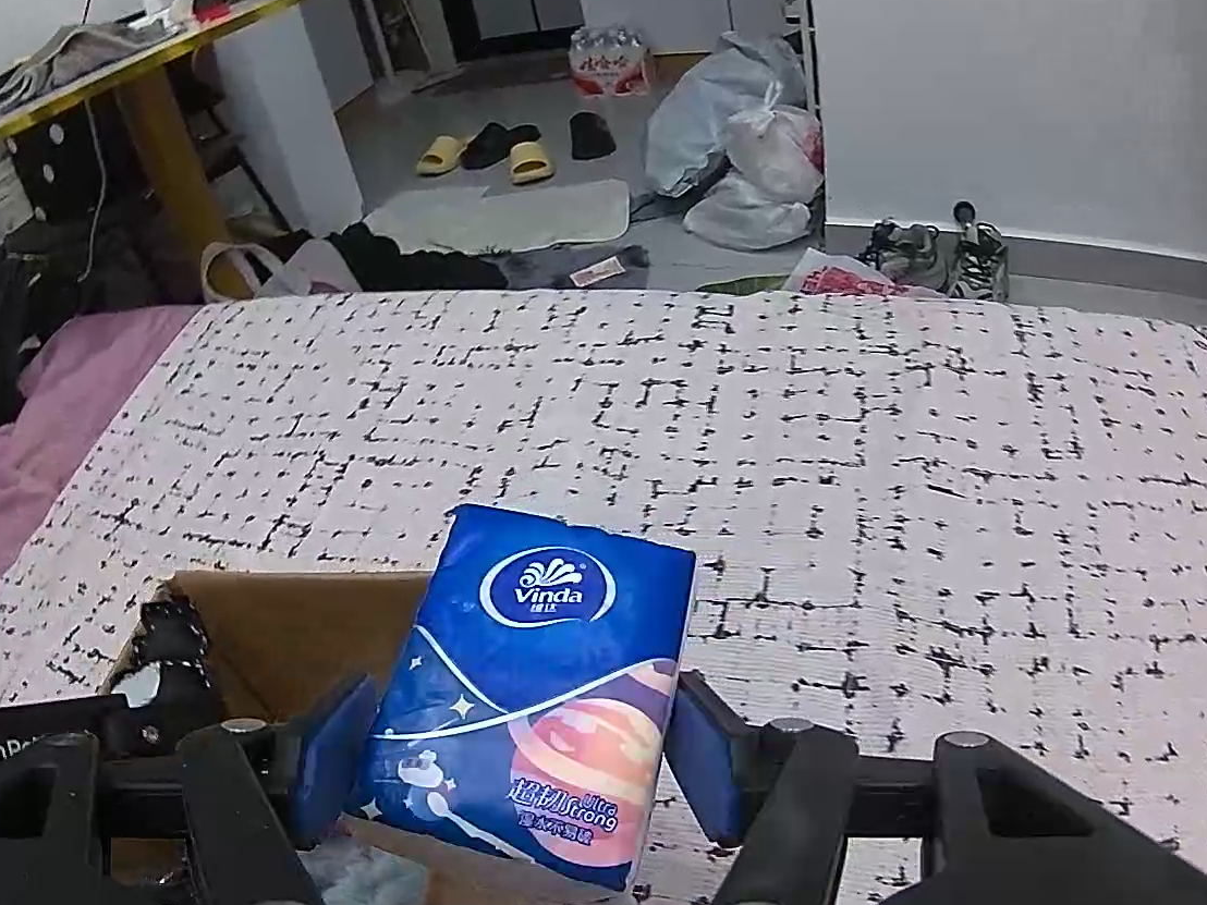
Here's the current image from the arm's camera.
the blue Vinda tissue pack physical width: 4.4 cm
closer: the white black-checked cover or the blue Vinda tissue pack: the blue Vinda tissue pack
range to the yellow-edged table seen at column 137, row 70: 65.7 cm
